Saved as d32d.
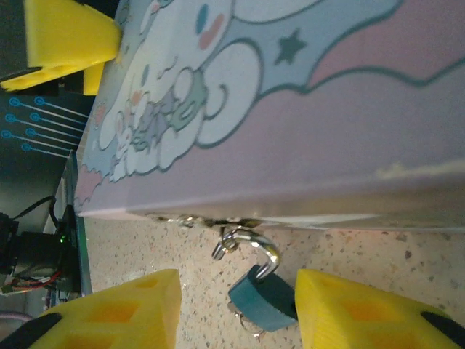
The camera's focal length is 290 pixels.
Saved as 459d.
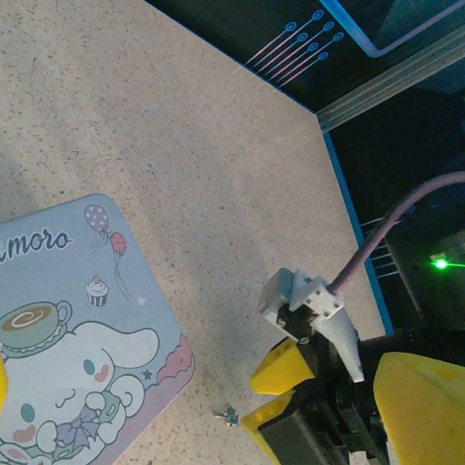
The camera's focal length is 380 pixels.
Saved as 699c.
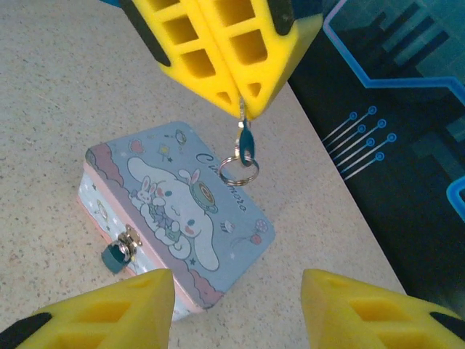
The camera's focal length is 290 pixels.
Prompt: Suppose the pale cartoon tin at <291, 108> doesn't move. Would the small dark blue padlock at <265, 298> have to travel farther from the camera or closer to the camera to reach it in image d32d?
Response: Closer.

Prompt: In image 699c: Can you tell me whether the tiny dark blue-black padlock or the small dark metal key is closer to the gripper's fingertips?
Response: The small dark metal key.

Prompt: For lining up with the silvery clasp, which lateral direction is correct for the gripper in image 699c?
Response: Left.

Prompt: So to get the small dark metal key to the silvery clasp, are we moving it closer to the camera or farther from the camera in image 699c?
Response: Farther.

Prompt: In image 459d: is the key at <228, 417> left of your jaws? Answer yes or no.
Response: No.

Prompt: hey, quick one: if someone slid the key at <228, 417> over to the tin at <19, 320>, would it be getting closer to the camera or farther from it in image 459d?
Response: Closer.

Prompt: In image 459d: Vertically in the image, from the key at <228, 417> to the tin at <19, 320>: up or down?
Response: Up.

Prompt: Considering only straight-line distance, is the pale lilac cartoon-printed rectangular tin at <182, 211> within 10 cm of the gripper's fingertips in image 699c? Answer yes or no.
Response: No.

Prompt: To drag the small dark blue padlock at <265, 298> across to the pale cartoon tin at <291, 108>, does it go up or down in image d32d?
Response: Up.

